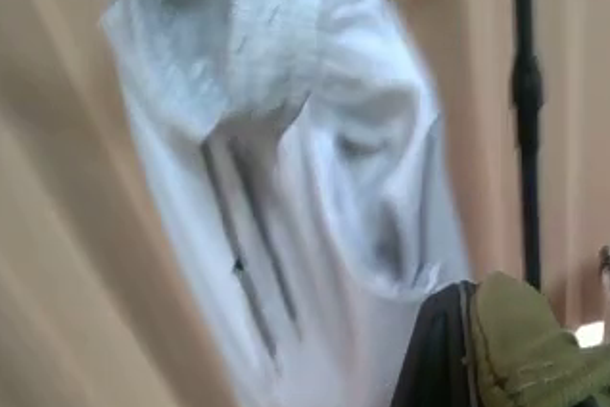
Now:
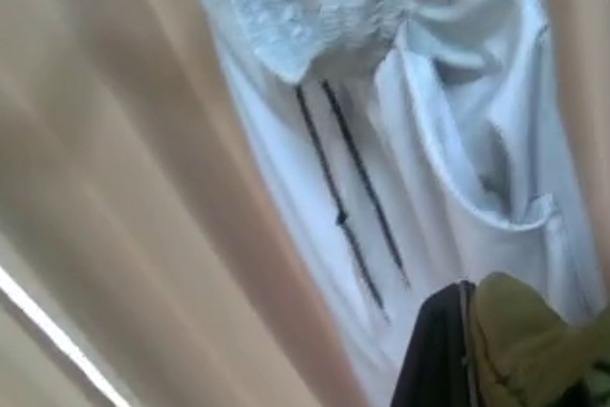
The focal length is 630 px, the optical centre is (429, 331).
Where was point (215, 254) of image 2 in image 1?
[103, 290]
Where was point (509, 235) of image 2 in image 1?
[396, 304]
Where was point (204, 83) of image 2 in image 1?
[104, 120]
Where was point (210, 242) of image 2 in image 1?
[97, 278]
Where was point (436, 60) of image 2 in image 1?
[337, 137]
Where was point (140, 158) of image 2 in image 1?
[28, 188]
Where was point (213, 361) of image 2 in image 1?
[91, 400]
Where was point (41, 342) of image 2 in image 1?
out of view
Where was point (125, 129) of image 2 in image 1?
[14, 158]
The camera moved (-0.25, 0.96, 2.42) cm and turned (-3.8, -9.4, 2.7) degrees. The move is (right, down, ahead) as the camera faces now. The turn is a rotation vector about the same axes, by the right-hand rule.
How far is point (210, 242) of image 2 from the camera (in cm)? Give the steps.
Match in image 1: (97, 278)
Lens distortion: small
Corrected for the turn = (97, 278) rotated by (3.8, 9.4, -2.7) degrees = (215, 253)
Parallax in y = 253 - 242 = 11 px
Pixels from centre = 253 - 331 = -78 px
Depth = (focal length * move down - pixels from centre * move ahead) / parallax = (630 * 0.96 - (-78) * 2.42) / 11 = (604.8 - (-188.76)) / 11 = 793.56 / 11 = 72.1 cm
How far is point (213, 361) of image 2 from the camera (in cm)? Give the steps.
Match in image 1: (91, 400)
Lens distortion: small
Corrected for the turn = (91, 400) rotated by (3.8, 9.4, -2.7) degrees = (218, 367)
Parallax in y = 367 - 361 = 6 px, too small to triangulate
Depth ≈ 80.6 cm
